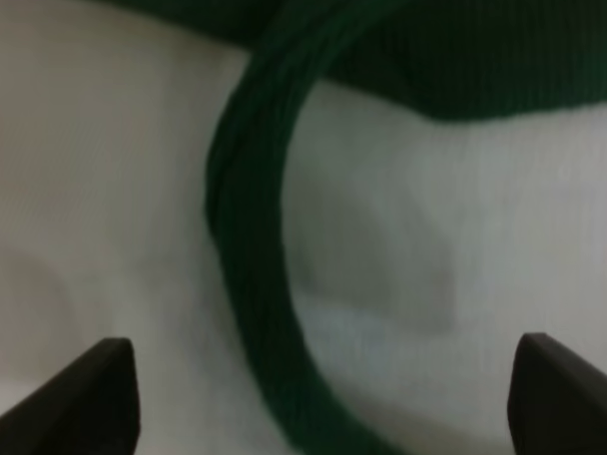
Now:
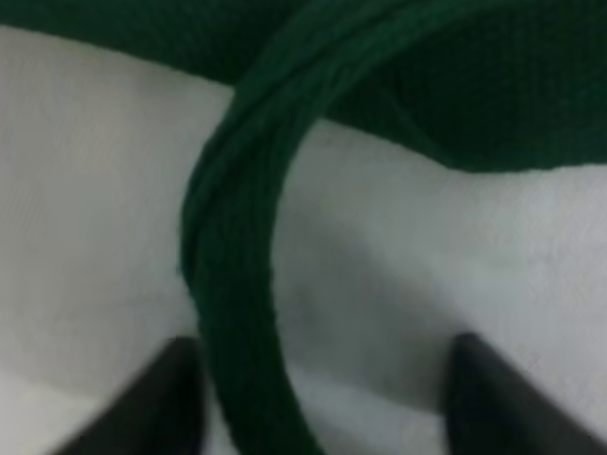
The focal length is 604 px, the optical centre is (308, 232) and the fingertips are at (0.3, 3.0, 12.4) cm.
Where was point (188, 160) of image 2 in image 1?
[217, 112]
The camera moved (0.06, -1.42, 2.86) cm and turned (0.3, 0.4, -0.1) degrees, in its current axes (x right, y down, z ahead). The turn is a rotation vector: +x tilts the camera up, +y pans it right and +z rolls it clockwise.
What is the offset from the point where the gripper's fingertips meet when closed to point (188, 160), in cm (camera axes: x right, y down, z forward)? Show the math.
In image 1: (217, 112)
Lens distortion: small
Without the rotation = (217, 112) rotated by (-0.3, -0.4, 0.1) degrees = (213, 115)
Parallax in y = 115 - 160 = -45 px
Pixels from centre = 115 - 232 = -117 px
Depth = (focal length * move down - pixels from centre * move ahead) / parallax = (604 * (-1.42) - (-117) * 2.86) / (-45) = (-857.68 - (-334.62)) / (-45) = -523.06 / (-45) = 11.6 cm
Right of the camera = (x - centre x) * depth / focal length = (188 - 308) * 11.6 / 604 = -2.3 cm
Down from the camera = (y - centre y) * depth / focal length = (160 - 232) * 11.6 / 604 = -1.4 cm
Offset = (right, down, depth) - fingertips = (-2.3, -1.4, 11.6) - (0.3, 3.0, 12.4) = (-2.6, -4.4, -0.8) cm
Between the fingers? no
